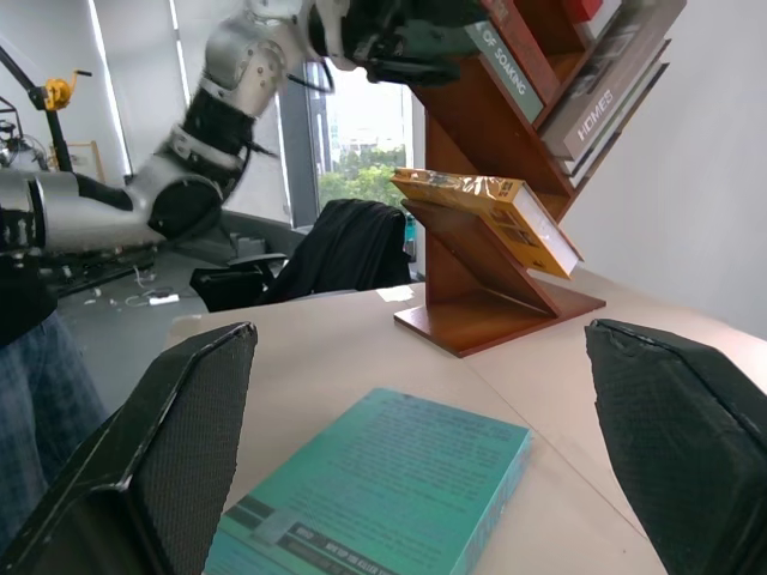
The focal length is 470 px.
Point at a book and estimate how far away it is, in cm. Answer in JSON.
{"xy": [485, 216], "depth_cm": 54.8}
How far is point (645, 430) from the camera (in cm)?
7.9
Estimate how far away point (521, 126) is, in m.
0.53
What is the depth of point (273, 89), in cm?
41.8
